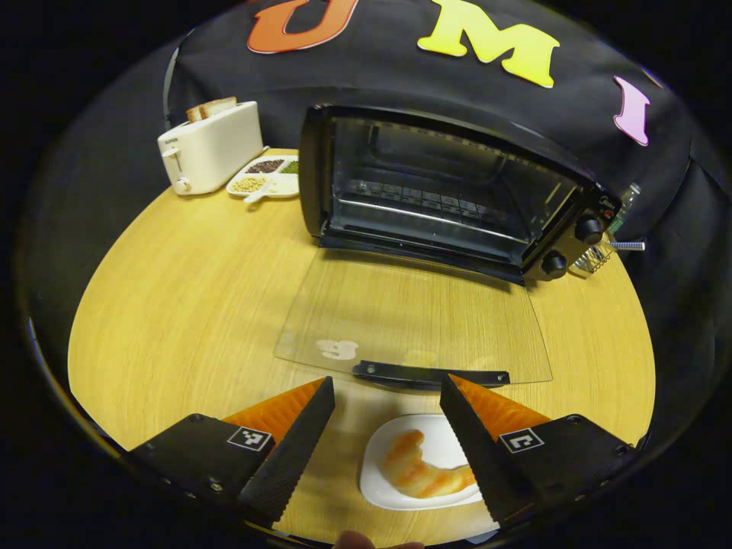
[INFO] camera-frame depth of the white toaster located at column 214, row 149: 0.300 metres.
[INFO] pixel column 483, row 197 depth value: 0.368 metres.
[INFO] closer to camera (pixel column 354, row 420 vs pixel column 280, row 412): Pixel column 280, row 412.
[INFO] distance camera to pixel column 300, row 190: 0.236 metres.
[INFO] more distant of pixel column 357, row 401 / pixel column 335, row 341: Pixel column 335, row 341.
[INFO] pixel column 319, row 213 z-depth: 0.263 metres.
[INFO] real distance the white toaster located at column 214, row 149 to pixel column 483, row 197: 0.476 metres.
